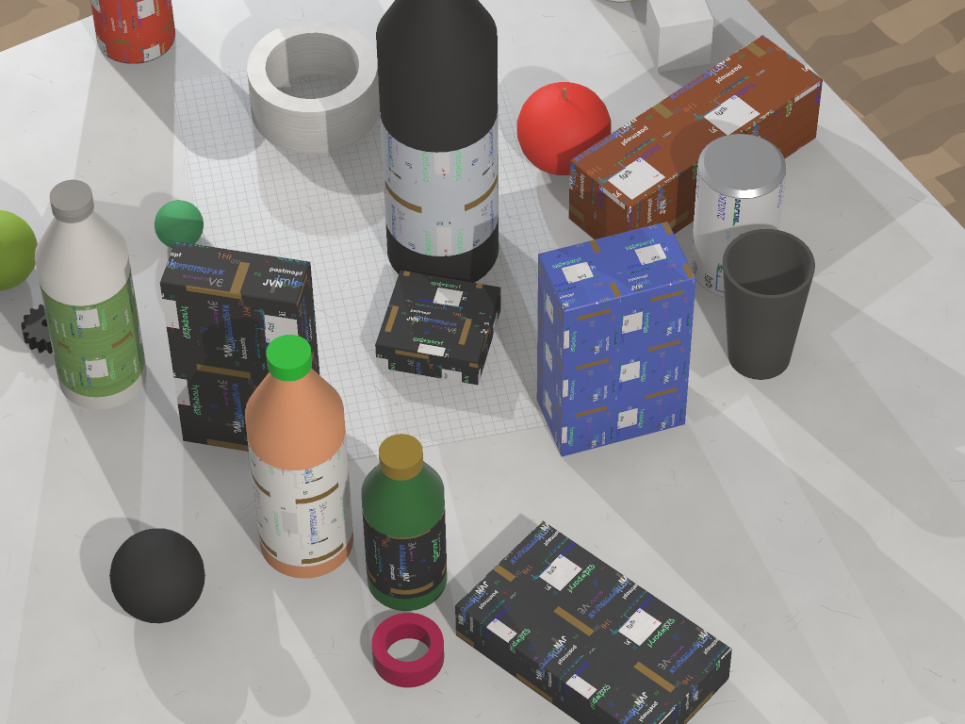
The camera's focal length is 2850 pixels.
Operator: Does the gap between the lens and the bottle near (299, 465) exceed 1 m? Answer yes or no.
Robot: Yes
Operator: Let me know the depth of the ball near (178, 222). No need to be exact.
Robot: The depth is 2.2 m.
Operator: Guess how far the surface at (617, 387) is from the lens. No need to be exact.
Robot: The surface at (617, 387) sits about 2.1 m away.
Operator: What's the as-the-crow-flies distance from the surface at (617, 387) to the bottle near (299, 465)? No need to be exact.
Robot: Best guess: 0.3 m.
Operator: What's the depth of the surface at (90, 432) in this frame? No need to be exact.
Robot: 2.1 m.
